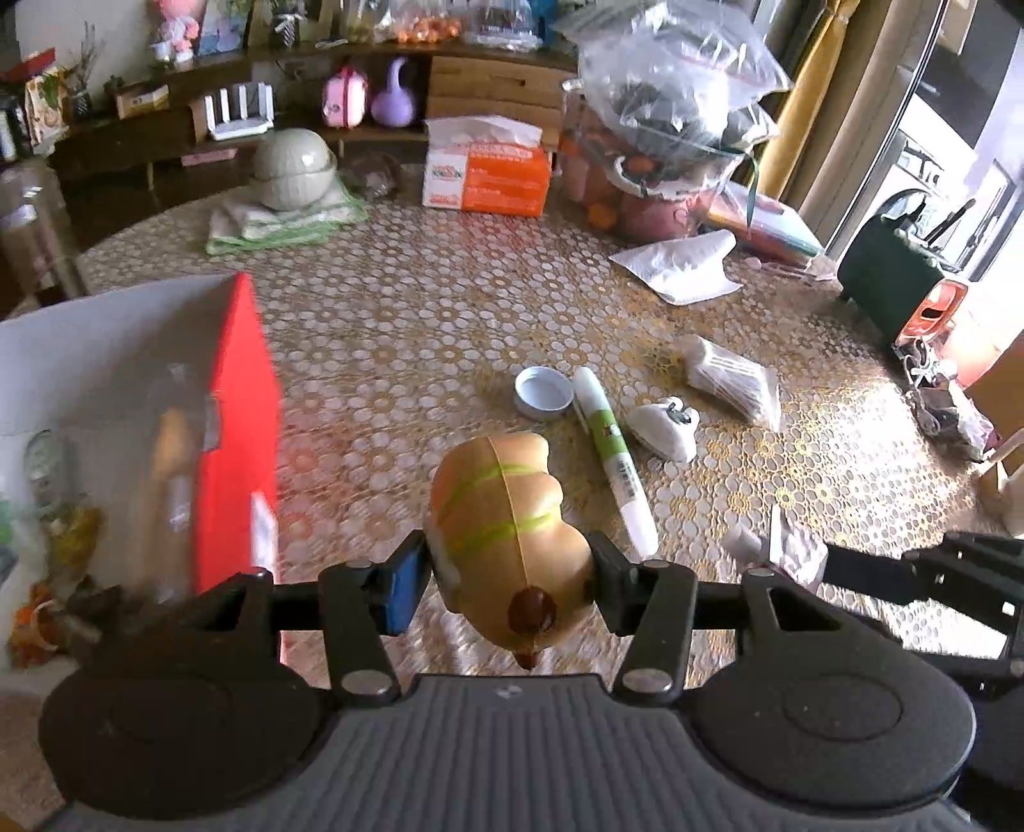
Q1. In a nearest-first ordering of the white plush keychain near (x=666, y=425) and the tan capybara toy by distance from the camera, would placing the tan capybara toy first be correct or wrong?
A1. correct

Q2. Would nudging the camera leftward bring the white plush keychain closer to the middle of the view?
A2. no

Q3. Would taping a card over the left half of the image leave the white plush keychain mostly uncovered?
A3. yes

